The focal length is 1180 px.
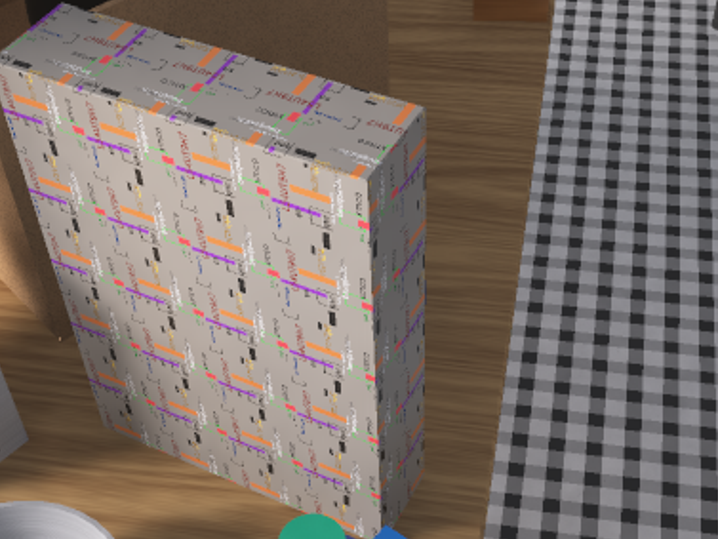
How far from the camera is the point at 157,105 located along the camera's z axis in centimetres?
52.5

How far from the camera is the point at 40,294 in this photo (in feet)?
2.550

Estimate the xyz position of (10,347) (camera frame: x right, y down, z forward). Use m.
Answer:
(-0.235, 0.053, 0.799)

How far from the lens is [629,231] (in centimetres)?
180.1

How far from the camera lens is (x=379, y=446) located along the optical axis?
2.008ft

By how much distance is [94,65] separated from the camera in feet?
1.800

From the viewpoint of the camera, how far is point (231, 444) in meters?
0.683

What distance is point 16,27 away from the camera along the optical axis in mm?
1072

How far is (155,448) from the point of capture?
73.3cm

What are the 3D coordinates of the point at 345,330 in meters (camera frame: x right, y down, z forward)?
(-0.006, 0.029, 0.557)

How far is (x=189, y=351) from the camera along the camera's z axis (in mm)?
637
